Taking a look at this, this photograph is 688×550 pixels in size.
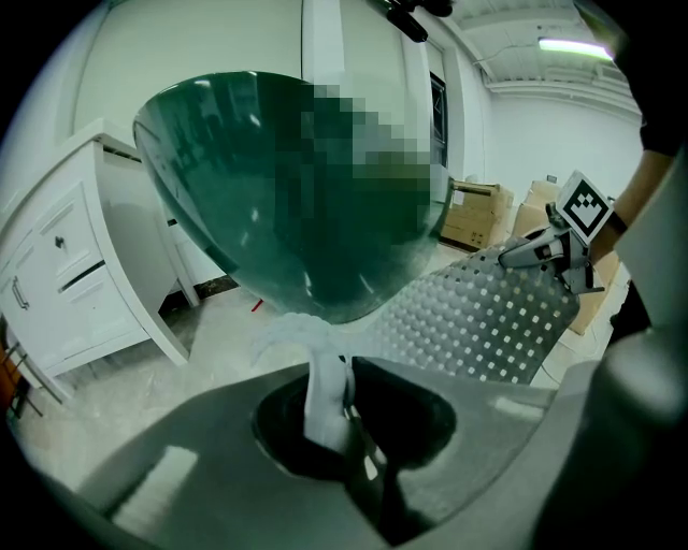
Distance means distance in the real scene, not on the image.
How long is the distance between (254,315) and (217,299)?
10.04 inches

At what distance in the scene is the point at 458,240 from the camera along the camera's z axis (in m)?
1.129

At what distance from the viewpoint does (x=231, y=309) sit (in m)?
0.548

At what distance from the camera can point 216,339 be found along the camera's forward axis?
0.412 metres

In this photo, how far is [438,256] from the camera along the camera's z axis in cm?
102.5

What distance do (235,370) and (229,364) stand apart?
31 mm

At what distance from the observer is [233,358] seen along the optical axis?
1.196 feet

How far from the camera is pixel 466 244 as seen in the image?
1.083 metres

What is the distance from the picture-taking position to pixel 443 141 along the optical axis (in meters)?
1.414

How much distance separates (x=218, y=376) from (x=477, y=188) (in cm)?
161.3

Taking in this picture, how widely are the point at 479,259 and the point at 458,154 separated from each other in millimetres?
2034

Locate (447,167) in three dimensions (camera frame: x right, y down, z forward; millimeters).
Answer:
(1213, -1307, 1534)

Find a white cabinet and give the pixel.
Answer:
(65, 269)

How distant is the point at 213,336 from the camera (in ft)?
1.383

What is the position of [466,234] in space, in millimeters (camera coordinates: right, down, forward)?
(921, -320, 1063)
